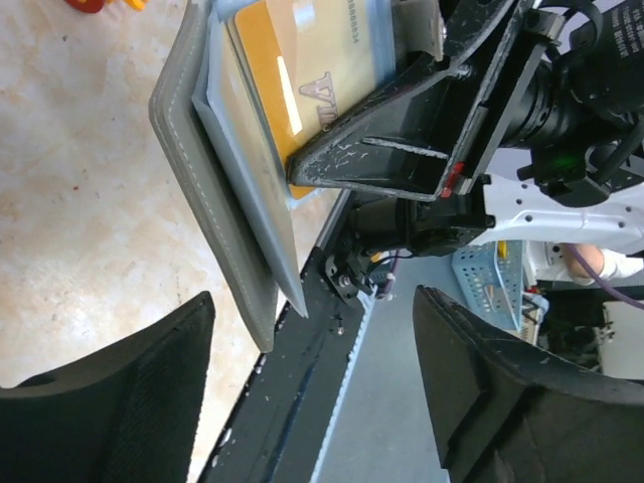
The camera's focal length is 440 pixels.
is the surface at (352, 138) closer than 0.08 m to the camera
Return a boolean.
false
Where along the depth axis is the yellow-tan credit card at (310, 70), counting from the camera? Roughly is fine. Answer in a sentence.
The image puts the yellow-tan credit card at (310, 70) at a depth of 0.17 m.
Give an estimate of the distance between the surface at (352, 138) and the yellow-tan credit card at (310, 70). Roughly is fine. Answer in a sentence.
The segment joining the surface at (352, 138) and the yellow-tan credit card at (310, 70) has a length of 0.03 m.
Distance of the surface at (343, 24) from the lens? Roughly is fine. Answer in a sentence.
The distance from the camera to the surface at (343, 24) is 0.17 m.
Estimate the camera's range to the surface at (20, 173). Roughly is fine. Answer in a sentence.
The surface at (20, 173) appears at a camera distance of 0.23 m.
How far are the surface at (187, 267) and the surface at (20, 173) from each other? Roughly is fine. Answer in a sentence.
The Euclidean distance from the surface at (187, 267) to the surface at (20, 173) measures 0.12 m.
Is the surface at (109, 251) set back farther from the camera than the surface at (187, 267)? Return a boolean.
false
